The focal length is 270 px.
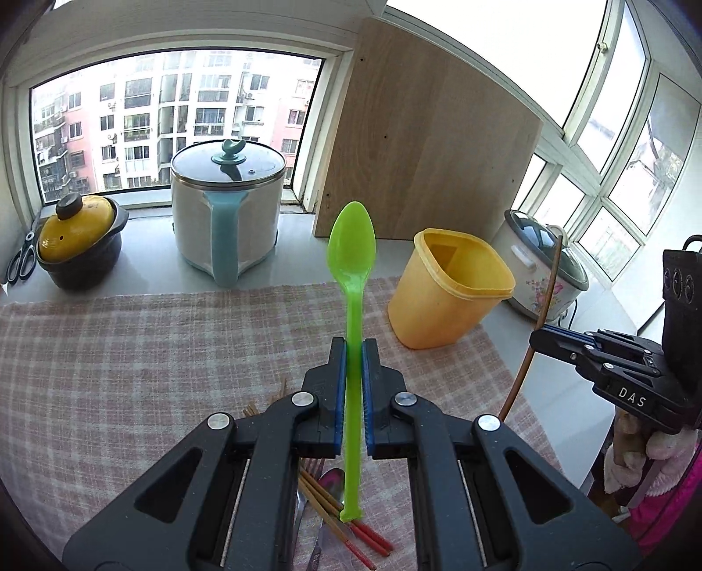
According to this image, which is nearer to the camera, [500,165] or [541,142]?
[500,165]

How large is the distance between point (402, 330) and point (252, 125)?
0.454 metres

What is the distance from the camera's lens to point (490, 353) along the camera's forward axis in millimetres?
408

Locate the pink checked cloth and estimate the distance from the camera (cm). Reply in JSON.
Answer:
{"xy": [132, 352], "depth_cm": 23.7}

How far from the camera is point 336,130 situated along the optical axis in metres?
0.390

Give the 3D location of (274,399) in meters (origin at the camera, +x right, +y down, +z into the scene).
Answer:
(-0.086, 0.134, 0.268)

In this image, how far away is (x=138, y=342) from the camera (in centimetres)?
24.8

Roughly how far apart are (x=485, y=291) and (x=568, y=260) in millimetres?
393

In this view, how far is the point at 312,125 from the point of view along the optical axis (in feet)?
1.465

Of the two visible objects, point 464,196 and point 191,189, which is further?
point 464,196

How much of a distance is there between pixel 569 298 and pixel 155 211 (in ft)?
2.857

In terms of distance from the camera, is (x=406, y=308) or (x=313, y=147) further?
(x=313, y=147)

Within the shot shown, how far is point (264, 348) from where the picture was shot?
0.310 m

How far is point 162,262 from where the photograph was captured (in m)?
0.346

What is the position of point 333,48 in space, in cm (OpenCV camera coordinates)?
(-3.1, -38.0, 32.8)

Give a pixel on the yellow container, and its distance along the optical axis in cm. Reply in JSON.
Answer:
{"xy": [452, 290], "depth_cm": 27.7}

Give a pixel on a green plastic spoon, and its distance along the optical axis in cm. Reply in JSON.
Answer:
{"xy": [351, 246], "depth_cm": 12.0}

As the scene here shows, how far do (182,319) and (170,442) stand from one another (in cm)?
15.8

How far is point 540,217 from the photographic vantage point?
109.9cm

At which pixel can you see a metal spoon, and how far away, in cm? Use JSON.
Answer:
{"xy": [334, 481], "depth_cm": 21.2}

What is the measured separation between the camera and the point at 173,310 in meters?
0.299
